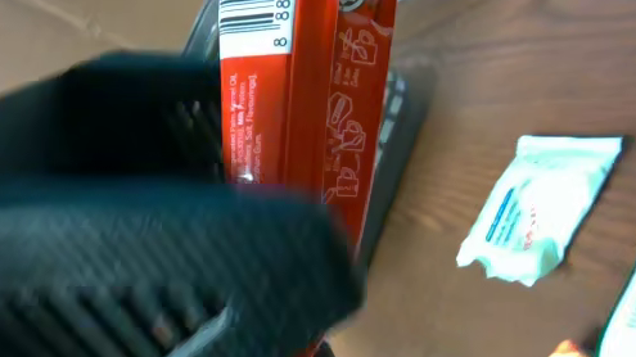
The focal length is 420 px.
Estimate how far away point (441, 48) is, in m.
0.54
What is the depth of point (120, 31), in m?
0.73
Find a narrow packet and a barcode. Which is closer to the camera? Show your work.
Narrow packet: pixel (546, 189), depth ~ 32.1 cm
Barcode: pixel (247, 44), depth ~ 6.8 cm
Depths: 6.8 < 32.1
Answer: barcode
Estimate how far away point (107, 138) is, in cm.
12.0
